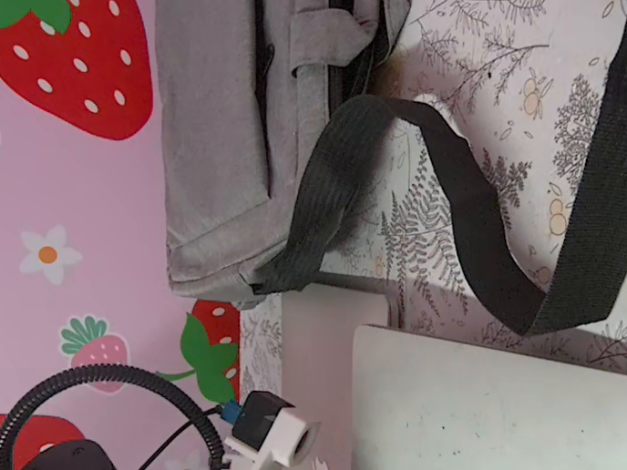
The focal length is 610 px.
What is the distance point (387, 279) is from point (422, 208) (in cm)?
6.2

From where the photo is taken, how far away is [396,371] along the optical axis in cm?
36.8

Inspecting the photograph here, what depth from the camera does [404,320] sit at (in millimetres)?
404

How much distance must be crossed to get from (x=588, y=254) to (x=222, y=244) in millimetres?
361

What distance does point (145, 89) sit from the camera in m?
0.812

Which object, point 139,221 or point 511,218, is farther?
point 139,221

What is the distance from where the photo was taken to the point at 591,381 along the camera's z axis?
236 mm

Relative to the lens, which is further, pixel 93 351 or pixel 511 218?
pixel 93 351

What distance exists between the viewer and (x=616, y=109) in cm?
20.7

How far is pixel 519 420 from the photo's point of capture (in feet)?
0.893

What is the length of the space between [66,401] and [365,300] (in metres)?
0.505

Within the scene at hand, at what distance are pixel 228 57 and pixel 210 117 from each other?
0.056 metres

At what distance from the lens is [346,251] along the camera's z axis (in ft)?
1.627

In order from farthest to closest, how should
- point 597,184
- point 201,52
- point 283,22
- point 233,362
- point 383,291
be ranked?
point 233,362
point 201,52
point 283,22
point 383,291
point 597,184

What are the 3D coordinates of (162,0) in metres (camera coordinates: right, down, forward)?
(-0.146, -0.219, 0.703)

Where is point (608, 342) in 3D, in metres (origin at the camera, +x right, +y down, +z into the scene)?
(0.127, 0.043, 0.243)

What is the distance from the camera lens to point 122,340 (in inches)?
31.79

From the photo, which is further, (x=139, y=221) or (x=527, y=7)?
(x=139, y=221)

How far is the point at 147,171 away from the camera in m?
0.815

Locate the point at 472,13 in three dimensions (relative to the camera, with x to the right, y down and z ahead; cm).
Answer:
(9.1, -11.3, 34.8)

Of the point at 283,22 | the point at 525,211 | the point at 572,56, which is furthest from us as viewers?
the point at 283,22

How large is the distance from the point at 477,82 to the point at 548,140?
0.226 ft

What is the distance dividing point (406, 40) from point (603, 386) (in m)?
0.259
